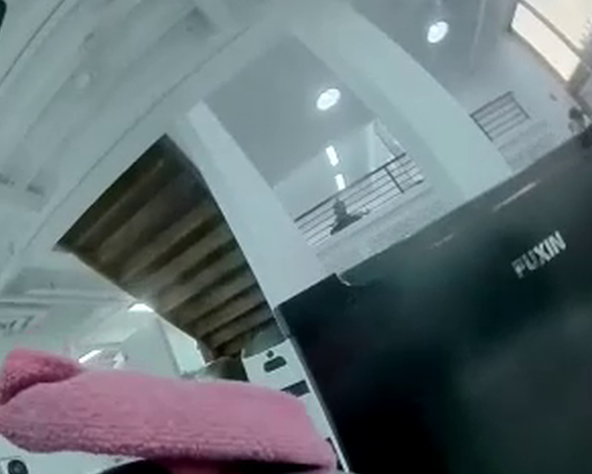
real distance the surface at (x=337, y=114) to the surface at (x=236, y=268) ... 5.1m
distance from camera to the surface at (x=27, y=284) ... 2.2m
the surface at (x=142, y=191) depth value ... 2.2m
deeper of the surface at (x=361, y=57) and the surface at (x=213, y=238) ... the surface at (x=213, y=238)
